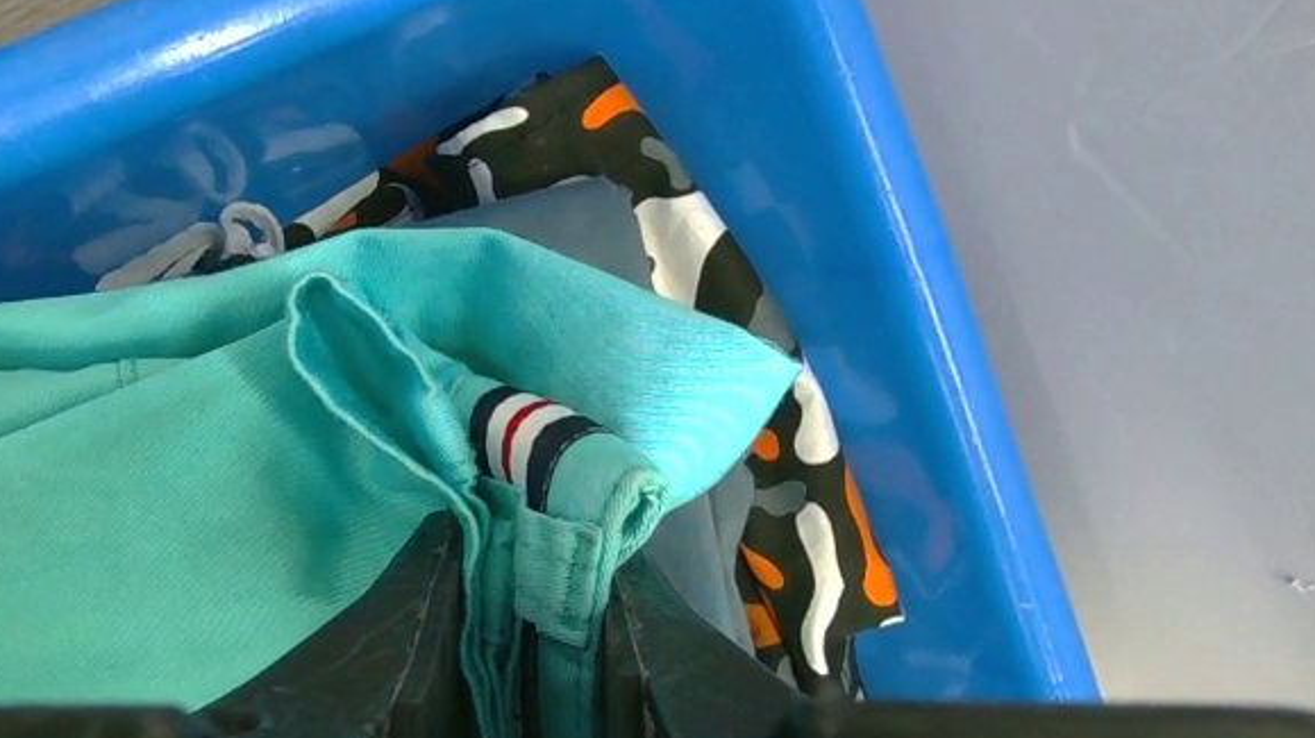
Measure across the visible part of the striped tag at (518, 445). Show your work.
Physical size: about 1.3 cm
Opposite edges: (496, 477), (551, 399)
Size in pixels = sqrt((551 - 496)^2 + (477 - 399)^2) = 95 px
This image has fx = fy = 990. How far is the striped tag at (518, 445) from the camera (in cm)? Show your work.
Depth = focal length * physical size / size in pixels = 990 * 1.3 / 95 = 13.5 cm
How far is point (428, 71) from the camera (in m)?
0.199
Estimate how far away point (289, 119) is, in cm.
18.4
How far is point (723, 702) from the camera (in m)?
0.078
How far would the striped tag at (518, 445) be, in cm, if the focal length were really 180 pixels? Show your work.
Depth = focal length * physical size / size in pixels = 180 * 1.3 / 95 = 2.5 cm
